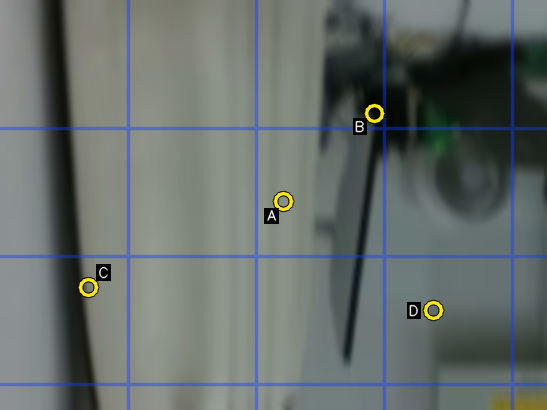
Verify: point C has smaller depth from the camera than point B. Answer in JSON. {"estimate": true}
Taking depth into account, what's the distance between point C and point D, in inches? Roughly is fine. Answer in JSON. {"estimate_in": 77}
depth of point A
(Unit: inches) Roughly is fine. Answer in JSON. {"estimate_in": 30}
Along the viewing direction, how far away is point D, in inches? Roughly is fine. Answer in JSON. {"estimate_in": 103}
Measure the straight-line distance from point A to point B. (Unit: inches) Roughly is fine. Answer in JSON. {"estimate_in": 44}
